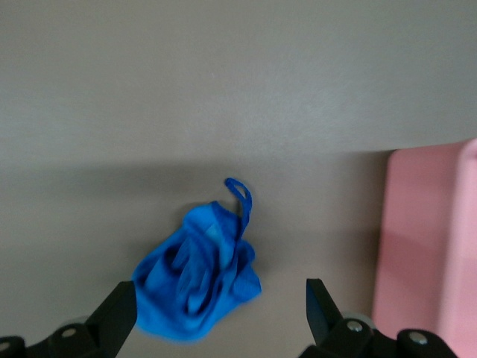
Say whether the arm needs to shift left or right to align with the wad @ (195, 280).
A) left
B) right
A
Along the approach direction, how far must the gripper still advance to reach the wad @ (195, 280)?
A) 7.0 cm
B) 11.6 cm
A
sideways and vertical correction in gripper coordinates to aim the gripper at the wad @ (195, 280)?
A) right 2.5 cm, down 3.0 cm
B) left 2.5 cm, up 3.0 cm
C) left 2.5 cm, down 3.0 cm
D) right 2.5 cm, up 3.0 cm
C
